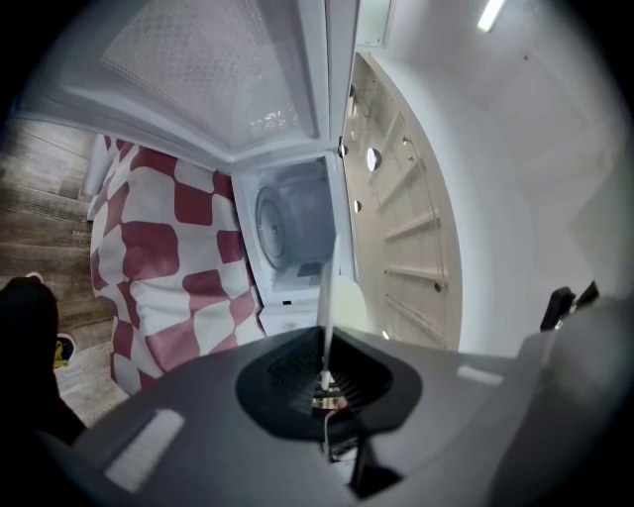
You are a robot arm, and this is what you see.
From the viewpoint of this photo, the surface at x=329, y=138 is 20.2 cm away.
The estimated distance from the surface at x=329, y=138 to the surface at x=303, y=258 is 43.2 cm.
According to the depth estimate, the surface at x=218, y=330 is 20.6 cm from the camera.
